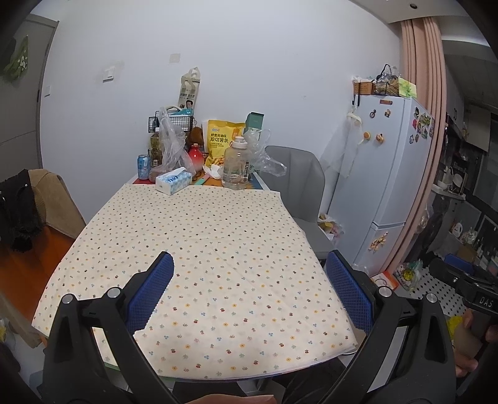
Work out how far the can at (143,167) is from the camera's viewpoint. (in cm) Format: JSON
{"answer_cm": 77.5}
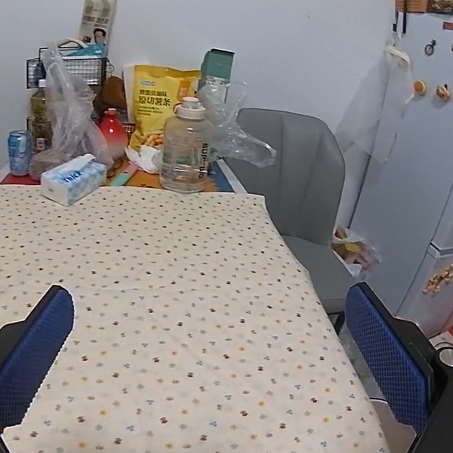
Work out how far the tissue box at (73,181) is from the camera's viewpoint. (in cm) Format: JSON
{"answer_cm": 69.1}
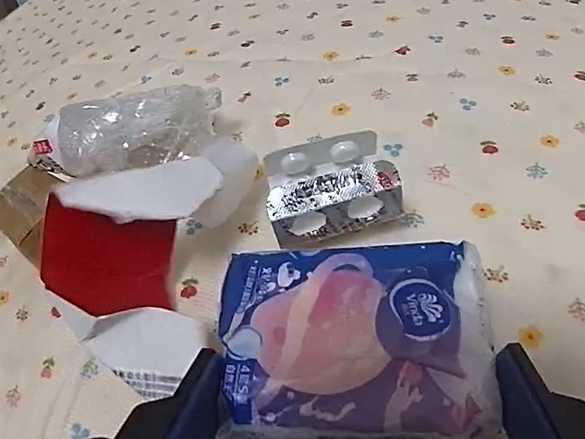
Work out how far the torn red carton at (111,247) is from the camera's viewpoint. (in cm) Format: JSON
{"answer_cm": 15.0}
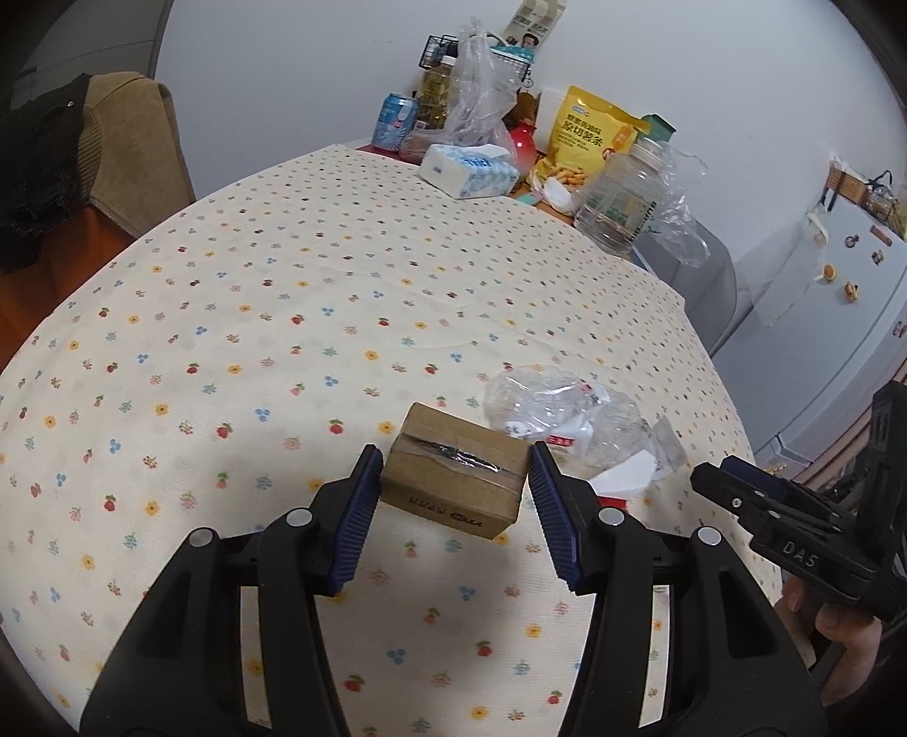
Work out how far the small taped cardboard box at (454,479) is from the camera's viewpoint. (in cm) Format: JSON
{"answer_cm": 10.6}
